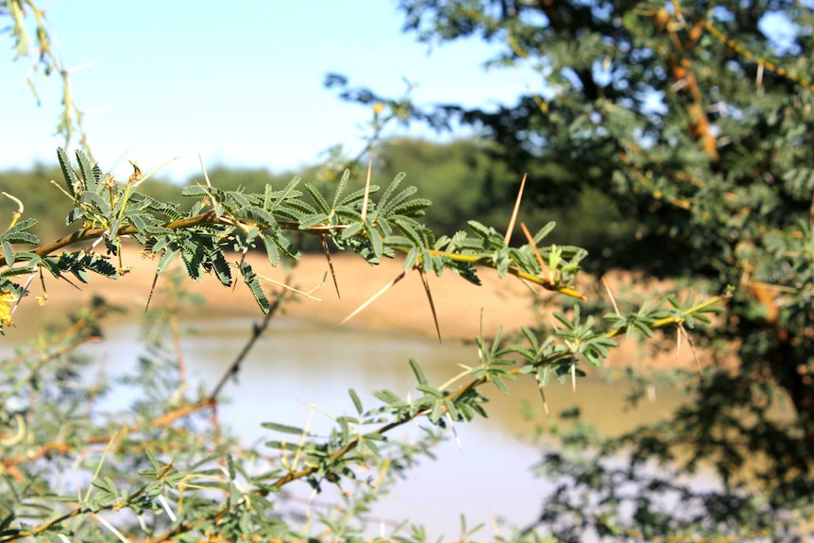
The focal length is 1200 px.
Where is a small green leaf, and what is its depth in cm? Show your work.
Location: (283, 428)
Endpoints: (261, 423), (307, 432)
Size in the image = √((307 - 261)² + (432 - 423)²) = 47 px
Real size ≈ 2.0 cm
Distance = focal length × real size / size in the image = 1200 × 2.0 / 47 = 51.1 cm
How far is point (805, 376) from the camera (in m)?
0.68
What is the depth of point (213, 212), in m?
0.48
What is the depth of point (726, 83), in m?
0.68
